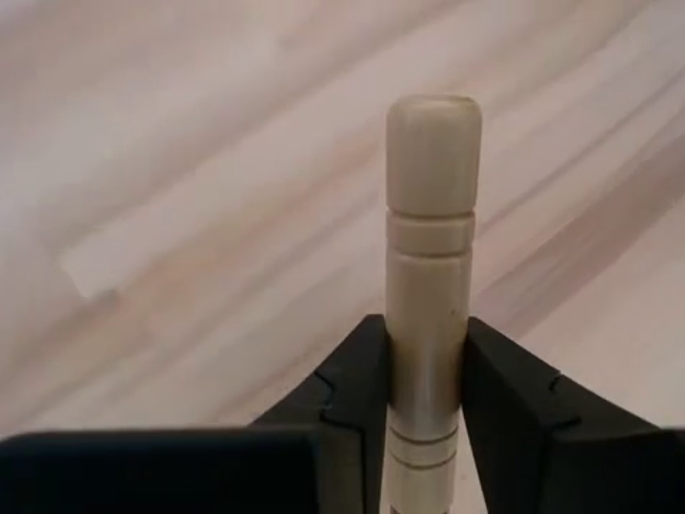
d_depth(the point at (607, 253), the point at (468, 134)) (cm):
13.4
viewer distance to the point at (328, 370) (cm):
7.7
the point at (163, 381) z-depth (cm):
18.8
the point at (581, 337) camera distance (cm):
20.5
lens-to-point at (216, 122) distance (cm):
20.1
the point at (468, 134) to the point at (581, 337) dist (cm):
16.7
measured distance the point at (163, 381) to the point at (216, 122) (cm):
10.9
